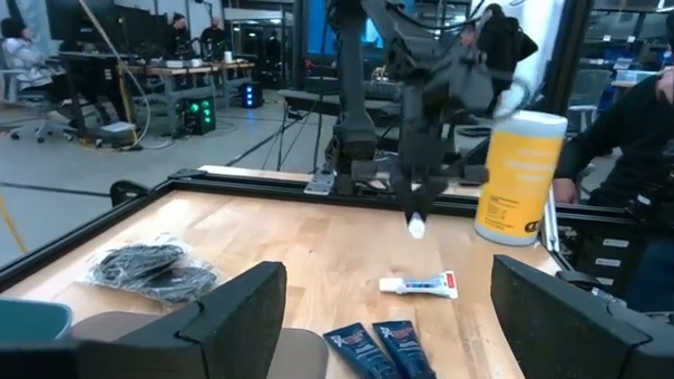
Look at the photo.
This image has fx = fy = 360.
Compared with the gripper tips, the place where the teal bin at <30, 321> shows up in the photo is lower.
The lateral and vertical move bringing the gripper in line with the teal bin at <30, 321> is 10.9 inches left and 5.3 inches down.
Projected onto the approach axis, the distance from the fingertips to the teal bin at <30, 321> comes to 5.7 inches.
